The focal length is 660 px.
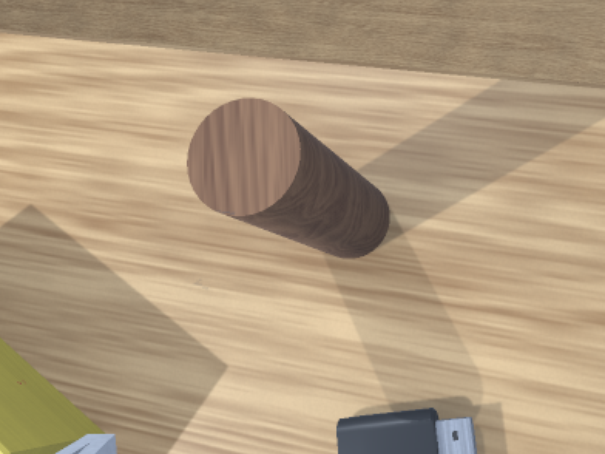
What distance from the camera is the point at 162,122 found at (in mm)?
213

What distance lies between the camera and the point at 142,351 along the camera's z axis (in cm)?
20.2

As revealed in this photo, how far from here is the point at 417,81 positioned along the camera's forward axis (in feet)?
0.60

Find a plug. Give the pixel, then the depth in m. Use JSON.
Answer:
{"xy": [403, 453], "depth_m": 0.160}

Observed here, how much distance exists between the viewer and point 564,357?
156mm

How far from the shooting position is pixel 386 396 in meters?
0.17

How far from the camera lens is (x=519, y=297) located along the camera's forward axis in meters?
0.16

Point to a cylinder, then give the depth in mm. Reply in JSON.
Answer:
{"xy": [284, 179], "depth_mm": 123}

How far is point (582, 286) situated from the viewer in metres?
0.16
